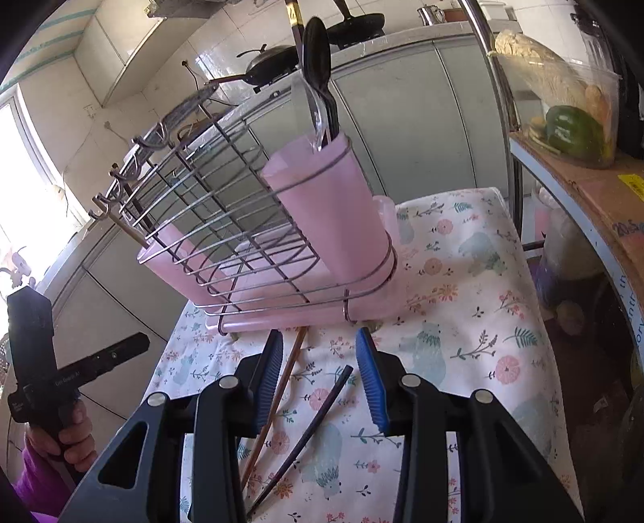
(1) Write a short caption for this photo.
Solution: Gripper reaching toward chopsticks by a dish rack
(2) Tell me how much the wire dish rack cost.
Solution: I can't tell what the dish rack cost from a photo.
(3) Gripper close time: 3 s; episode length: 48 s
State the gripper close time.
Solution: The gripper close time is 3 s.
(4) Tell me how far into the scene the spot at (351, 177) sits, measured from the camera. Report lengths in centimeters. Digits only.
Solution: 14.3
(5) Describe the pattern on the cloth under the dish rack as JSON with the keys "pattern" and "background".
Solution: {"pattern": "floral", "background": "white"}
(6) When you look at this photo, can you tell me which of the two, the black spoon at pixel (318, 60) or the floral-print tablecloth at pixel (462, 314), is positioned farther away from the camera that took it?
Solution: floral-print tablecloth
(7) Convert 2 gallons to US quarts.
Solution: 2 US gallons is 8 US quarts.
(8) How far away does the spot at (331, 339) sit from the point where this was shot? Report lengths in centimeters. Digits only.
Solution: 24.5
